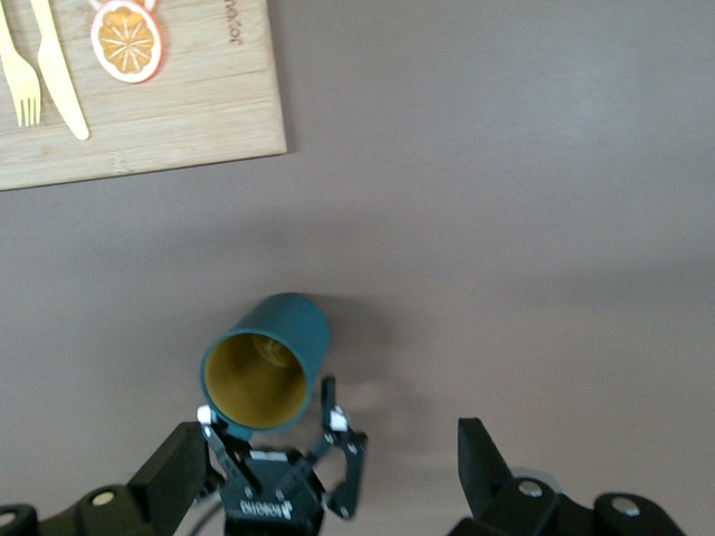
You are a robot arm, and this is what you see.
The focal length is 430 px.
Roughly how long would you say the cup is? (Unit: inches) Round it. 5 inches
How wide do my fingers need to spread to hold the cup? (Unit: inches) Round it. 3 inches
